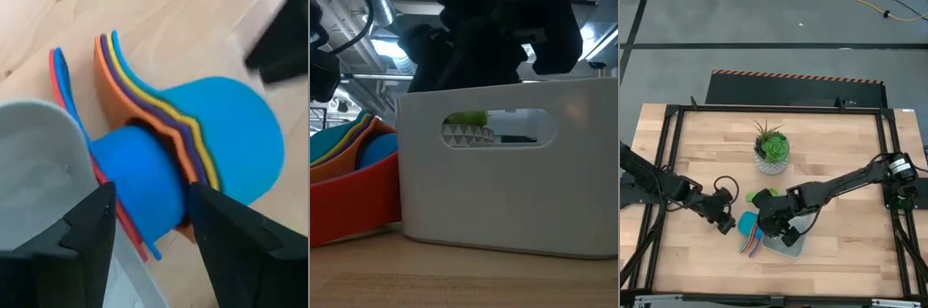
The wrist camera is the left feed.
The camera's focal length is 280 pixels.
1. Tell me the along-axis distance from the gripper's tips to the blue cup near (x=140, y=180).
1.6 cm
